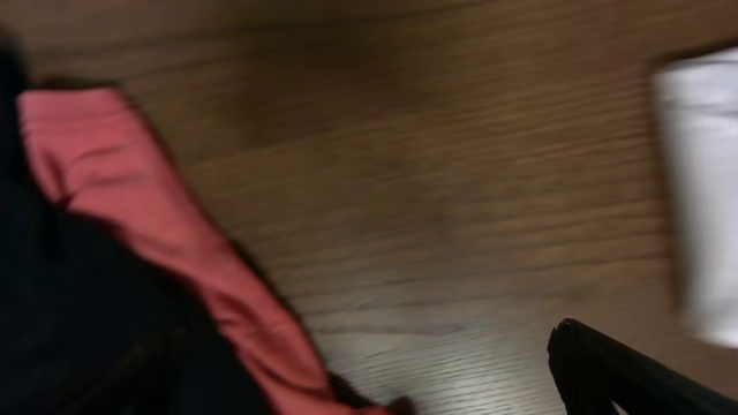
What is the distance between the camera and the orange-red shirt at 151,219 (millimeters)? 223 mm
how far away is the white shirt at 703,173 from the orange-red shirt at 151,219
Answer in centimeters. 33.9 cm
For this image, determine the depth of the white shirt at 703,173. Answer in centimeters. 23.0 cm
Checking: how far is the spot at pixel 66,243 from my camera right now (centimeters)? 21.8 cm
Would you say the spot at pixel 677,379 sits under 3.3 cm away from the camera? No
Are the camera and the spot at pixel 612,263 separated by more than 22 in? No
